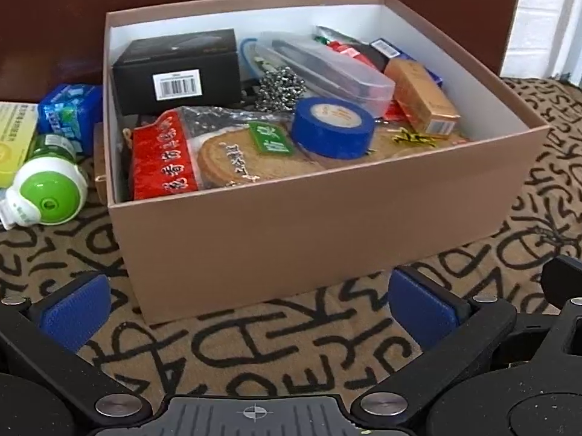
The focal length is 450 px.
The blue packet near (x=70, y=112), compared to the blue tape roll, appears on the left side in the image.
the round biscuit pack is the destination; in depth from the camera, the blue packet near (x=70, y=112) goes closer
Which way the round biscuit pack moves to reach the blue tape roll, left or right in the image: right.
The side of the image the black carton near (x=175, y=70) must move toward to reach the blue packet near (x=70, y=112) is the left.
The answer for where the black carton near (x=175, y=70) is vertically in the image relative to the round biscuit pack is up.
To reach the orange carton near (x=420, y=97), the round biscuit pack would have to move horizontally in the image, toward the right.
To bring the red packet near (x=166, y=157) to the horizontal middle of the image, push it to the right.
